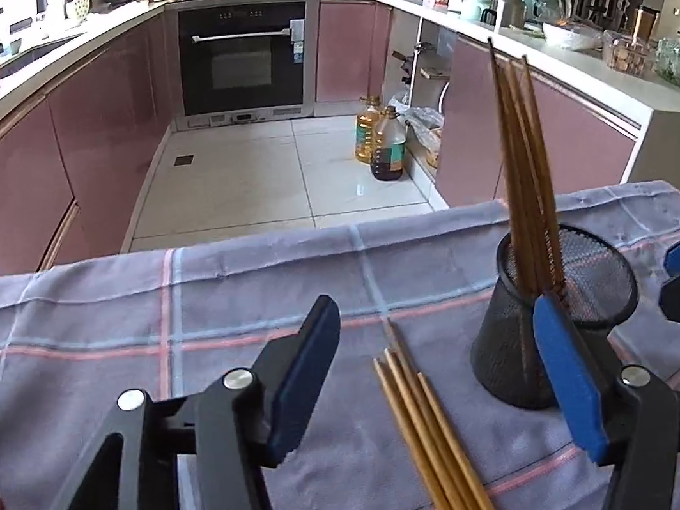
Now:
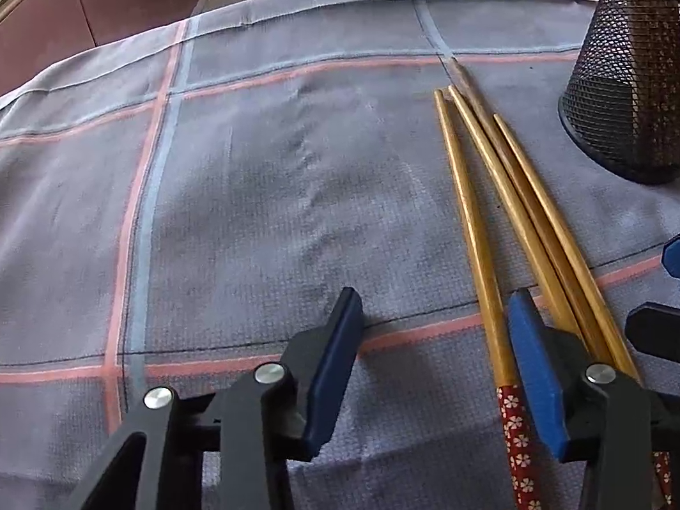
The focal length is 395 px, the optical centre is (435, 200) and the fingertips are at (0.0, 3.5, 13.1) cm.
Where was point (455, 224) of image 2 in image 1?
[393, 462]
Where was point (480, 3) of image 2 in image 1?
[411, 247]
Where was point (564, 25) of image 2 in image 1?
[481, 260]
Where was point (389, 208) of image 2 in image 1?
[347, 453]
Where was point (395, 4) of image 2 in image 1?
[341, 257]
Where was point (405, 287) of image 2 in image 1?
[363, 504]
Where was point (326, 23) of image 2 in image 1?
[287, 280]
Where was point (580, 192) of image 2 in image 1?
[482, 427]
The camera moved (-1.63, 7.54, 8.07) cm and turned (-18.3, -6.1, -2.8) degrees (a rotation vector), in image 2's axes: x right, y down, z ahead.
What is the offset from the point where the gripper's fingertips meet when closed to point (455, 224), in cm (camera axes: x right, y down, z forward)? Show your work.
Same point in image 1: (393, 462)
Lens distortion: too large to triangulate
Estimated depth ~ 15.2 cm
Right of the camera = (x - centre x) * depth / focal length = (455 - 435) * 15.2 / 395 = 0.8 cm
Down from the camera = (y - centre y) * depth / focal length = (224 - 200) * 15.2 / 395 = 0.9 cm
Offset = (right, down, depth) - fingertips = (0.8, 0.9, 15.2) - (0.0, 3.5, 13.1) = (0.8, -2.6, 2.1) cm
Would closing now pinch that exact spot? no
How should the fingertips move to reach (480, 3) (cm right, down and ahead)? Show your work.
Same point in image 1: (411, 247)
Lens distortion: too large to triangulate
Estimated depth ~ 26.5 cm
Right of the camera ~ 3.3 cm
Down from the camera ~ -14.6 cm
Offset = (right, down, depth) - fingertips = (3.3, -14.6, 26.5) - (0.0, 3.5, 13.1) = (3.3, -18.1, 13.4) cm
Would closing now pinch that exact spot? no
